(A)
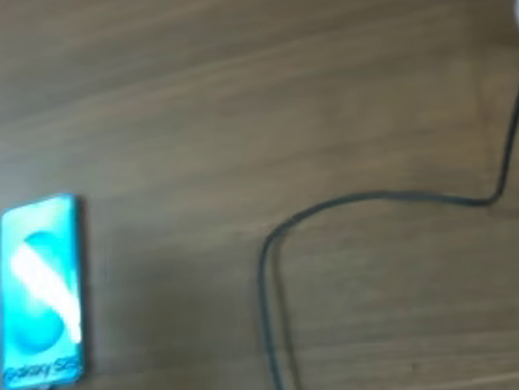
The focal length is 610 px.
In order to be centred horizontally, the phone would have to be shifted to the right.
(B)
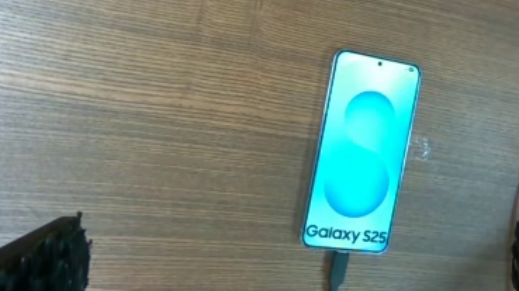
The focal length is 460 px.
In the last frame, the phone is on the right.
